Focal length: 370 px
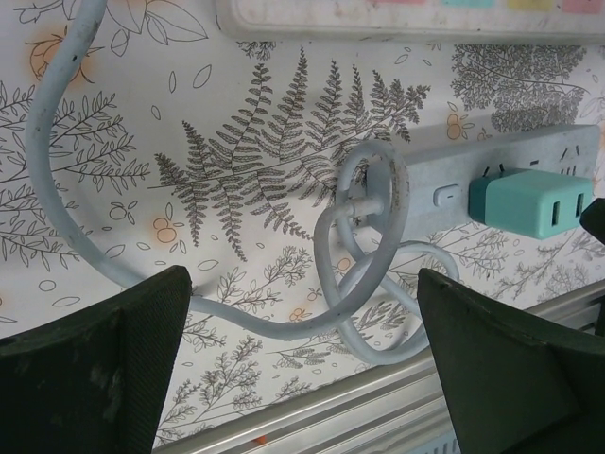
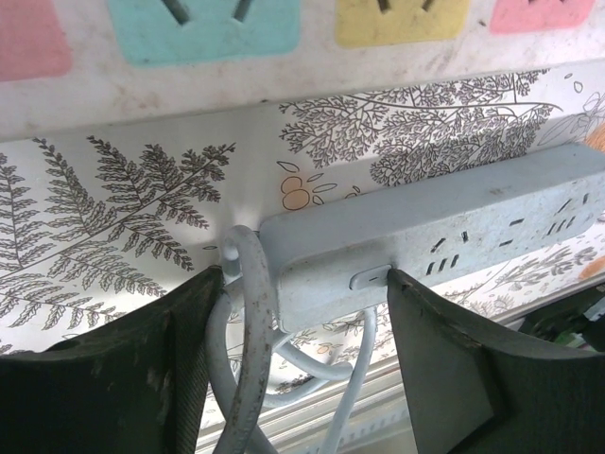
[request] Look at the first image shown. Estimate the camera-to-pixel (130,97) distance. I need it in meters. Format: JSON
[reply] {"value_m": 0.159}
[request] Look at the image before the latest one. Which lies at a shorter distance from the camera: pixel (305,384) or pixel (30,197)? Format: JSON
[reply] {"value": "pixel (30,197)"}
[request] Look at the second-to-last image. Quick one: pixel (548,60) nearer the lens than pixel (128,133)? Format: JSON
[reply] {"value": false}
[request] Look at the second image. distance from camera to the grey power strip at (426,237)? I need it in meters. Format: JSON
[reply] {"value_m": 0.143}
